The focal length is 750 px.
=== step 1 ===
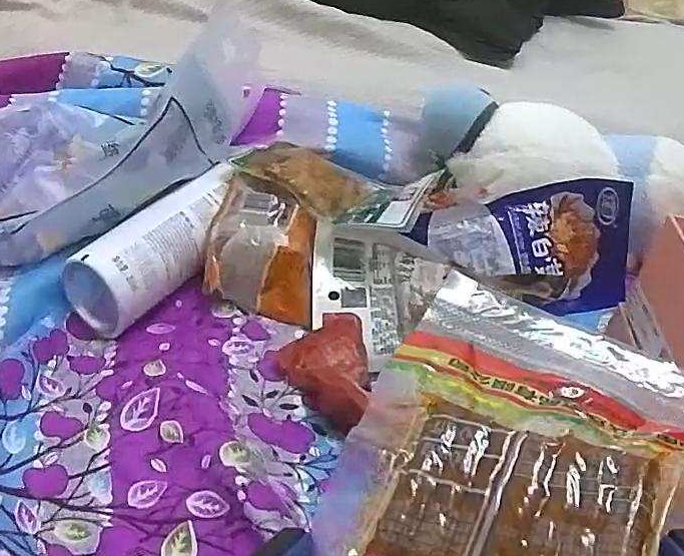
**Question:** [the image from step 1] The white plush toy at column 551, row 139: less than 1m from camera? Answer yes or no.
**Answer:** yes

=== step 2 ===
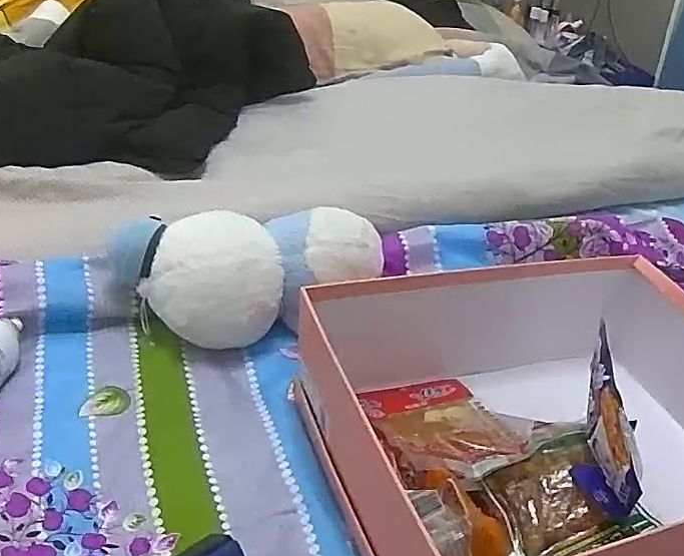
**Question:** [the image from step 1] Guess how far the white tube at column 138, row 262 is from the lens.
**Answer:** approx. 0.471m

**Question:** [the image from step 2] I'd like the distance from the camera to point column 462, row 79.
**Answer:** approx. 1.256m

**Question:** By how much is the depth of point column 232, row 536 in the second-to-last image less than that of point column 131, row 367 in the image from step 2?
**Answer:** 0.325m

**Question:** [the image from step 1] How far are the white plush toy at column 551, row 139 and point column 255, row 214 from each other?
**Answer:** approx. 0.249m

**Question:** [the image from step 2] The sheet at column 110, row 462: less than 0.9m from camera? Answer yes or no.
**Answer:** yes

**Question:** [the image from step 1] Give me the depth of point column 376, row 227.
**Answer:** approx. 0.542m

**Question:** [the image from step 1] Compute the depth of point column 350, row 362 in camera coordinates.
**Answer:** approx. 0.478m

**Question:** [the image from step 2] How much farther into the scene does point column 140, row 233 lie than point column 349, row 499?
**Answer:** approx. 0.182m

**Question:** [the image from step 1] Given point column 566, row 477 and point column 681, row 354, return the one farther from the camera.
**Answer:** point column 681, row 354

